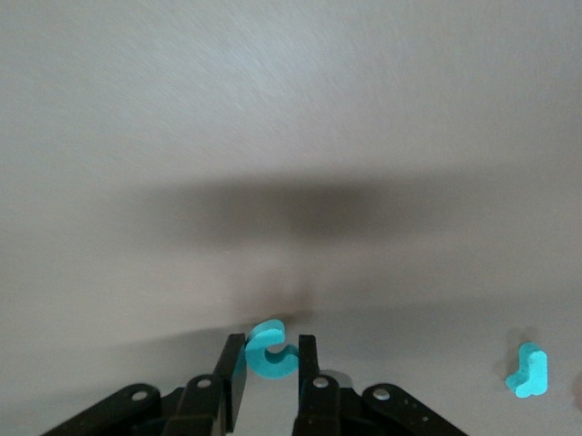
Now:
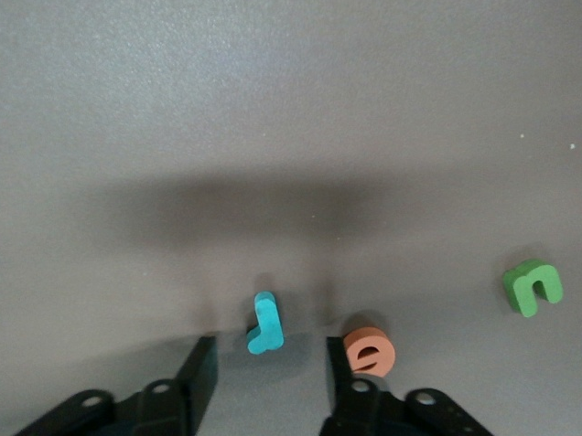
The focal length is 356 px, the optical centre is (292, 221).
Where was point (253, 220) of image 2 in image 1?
[534, 281]
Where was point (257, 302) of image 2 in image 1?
[530, 352]
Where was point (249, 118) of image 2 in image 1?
[548, 195]
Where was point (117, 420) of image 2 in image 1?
on the gripper
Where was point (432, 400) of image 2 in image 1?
on the gripper
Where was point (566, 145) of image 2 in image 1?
out of view
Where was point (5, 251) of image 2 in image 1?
[331, 300]
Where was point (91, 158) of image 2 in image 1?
[414, 227]
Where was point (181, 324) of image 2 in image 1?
[454, 367]
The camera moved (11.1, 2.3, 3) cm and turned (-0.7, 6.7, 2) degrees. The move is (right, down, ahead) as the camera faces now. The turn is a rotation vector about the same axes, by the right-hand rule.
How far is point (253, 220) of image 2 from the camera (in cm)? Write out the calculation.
Match in image 1: (534, 281)
Lens distortion: small
Corrected for the turn = (534, 281) rotated by (0.7, -6.7, -2) degrees = (479, 265)
Shift in x = 479 - 253 = 226 px
Pixels from centre = 479 - 292 = 187 px
Depth = (focal length × move right - pixels from centre × move ahead) / shift = (356 × 11.1 - 187 × 3) / 226 = (3951.6 - 561) / 226 = 3390.6 / 226 = 15.0 cm
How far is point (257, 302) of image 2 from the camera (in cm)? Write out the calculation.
Match in image 1: (530, 352)
Lens distortion: small
Corrected for the turn = (530, 352) rotated by (0.7, -6.7, -2) degrees = (477, 331)
Shift in x = 477 - 257 = 220 px
Pixels from centre = 477 - 292 = 185 px
Depth = (focal length × move right - pixels from centre × move ahead) / shift = (356 × 11.1 - 185 × 3) / 220 = (3951.6 - 555) / 220 = 3396.6 / 220 = 15.4 cm
